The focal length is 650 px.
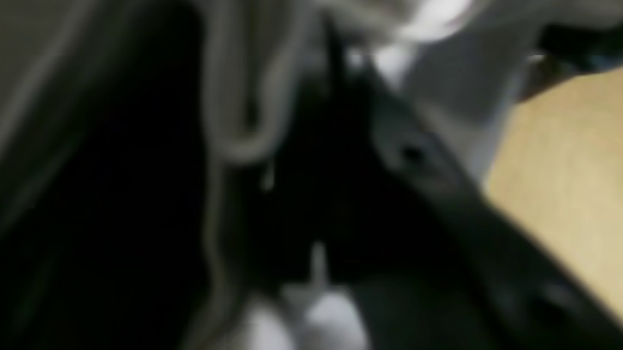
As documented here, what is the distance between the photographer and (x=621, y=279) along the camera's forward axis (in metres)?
1.163

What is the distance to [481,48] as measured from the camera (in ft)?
0.766

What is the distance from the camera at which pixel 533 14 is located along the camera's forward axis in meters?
0.238

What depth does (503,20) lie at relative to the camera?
232 mm

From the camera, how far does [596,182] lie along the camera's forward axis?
3.871ft

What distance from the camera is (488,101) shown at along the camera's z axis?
0.236m
